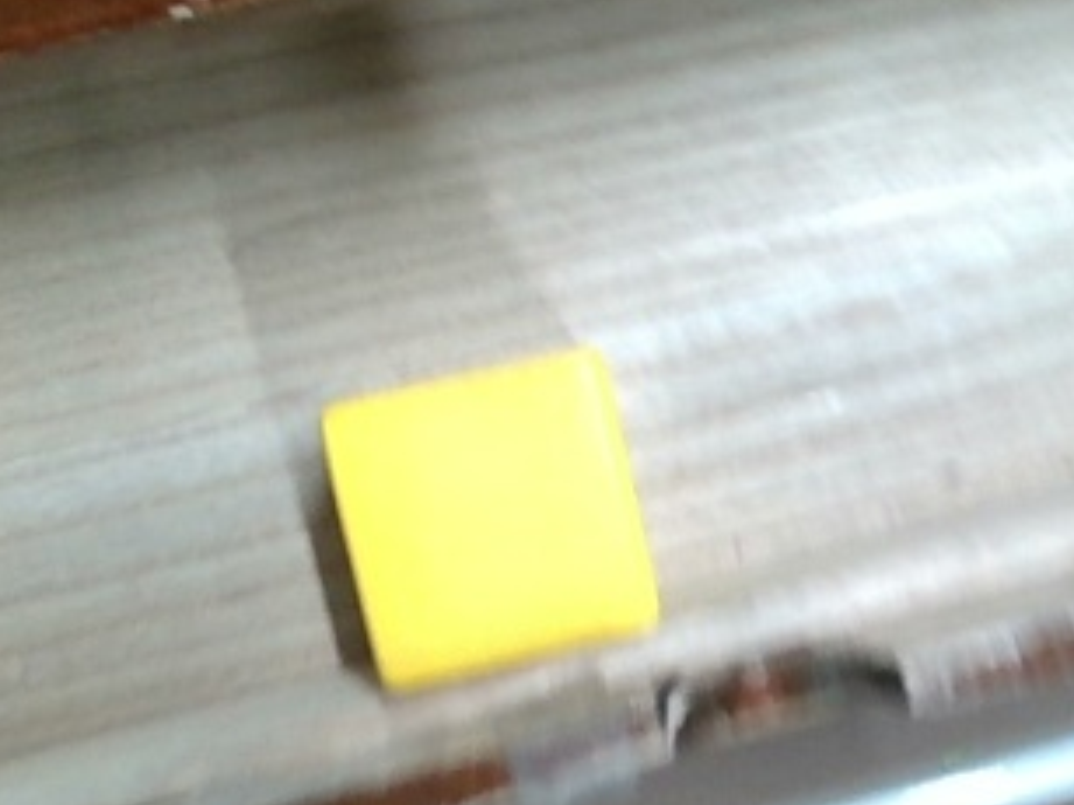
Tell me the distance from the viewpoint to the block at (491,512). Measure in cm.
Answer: Depth: 22.9 cm.
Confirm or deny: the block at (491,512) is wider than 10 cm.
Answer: no
